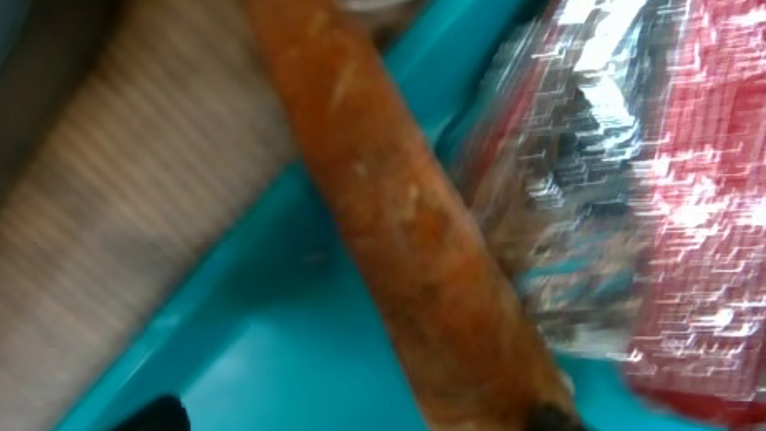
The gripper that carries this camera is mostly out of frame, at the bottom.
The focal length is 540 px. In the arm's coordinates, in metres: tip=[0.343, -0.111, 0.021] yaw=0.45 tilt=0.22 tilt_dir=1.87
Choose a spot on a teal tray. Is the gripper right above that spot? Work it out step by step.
Teal tray: at (266, 345)
Spot straight below the gripper: (350, 342)
Offset right in the image ≈ -0.019 m
Offset up in the image ≈ -0.001 m
Image right, in the arm's axes = (cos(yaw), sin(yaw)) = (cos(0.45), sin(0.45)) = (0.900, 0.435)
Image up, in the arm's axes = (-sin(yaw), cos(yaw)) = (-0.435, 0.900)
Move = offset right · image right + offset up · image up = -0.019 · (0.900, 0.435) + (-0.001) · (-0.435, 0.900) = (-0.017, -0.009) m
New position = tip + move = (0.343, -0.111) + (-0.017, -0.009) = (0.326, -0.120) m
Length of the move = √((-0.017)² + (-0.009)²) = 0.019 m
Lined up (within 0.02 m)? 0.019 < 0.02, so yes
